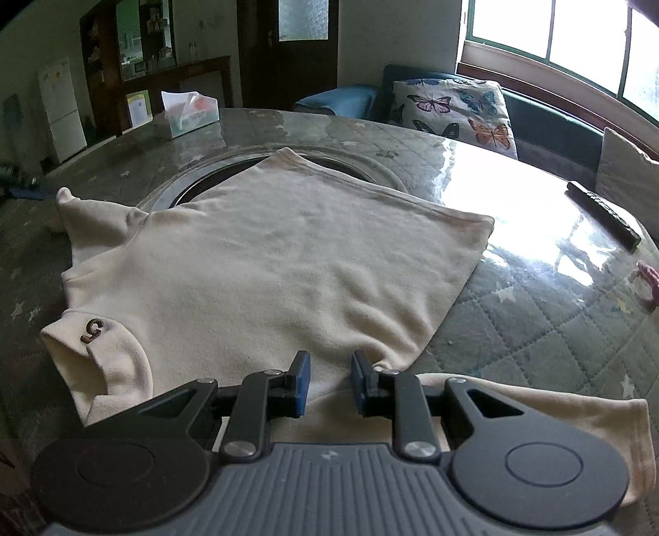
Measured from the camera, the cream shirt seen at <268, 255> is 9.6 in away.
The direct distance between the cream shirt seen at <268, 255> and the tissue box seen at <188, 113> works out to 17.7 in.
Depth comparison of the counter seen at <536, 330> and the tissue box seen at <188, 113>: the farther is the tissue box.
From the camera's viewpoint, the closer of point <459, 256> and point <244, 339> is point <244, 339>.
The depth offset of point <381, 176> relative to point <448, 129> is -33.8 in.
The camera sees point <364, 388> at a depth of 3.9 in.
